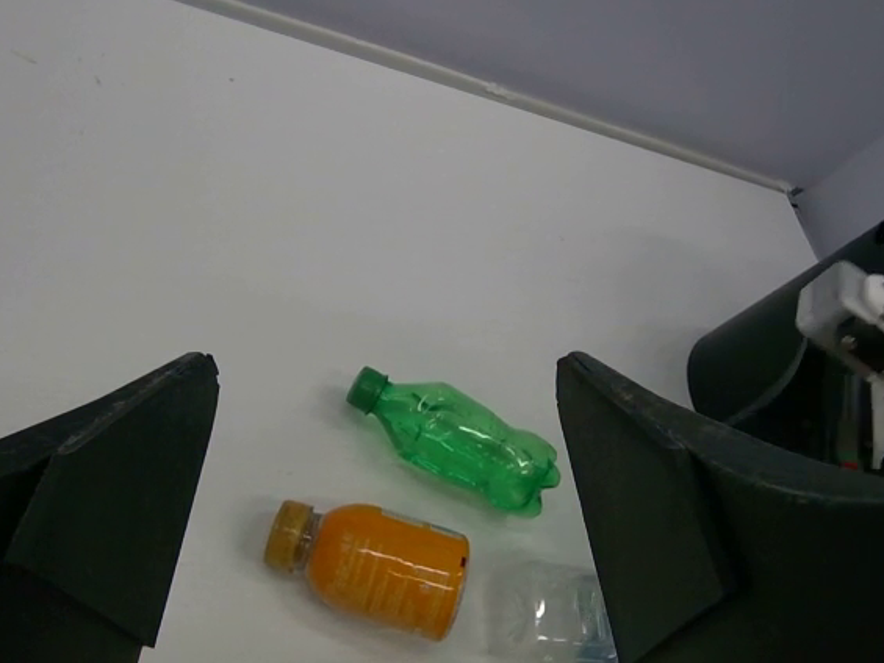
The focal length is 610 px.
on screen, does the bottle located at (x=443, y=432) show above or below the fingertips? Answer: below
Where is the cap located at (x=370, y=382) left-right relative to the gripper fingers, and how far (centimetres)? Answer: left by 2.3 centimetres
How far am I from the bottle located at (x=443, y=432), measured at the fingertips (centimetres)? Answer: 28.8 centimetres
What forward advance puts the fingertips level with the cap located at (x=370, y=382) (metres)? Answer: 0.143 metres
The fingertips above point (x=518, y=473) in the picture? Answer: yes
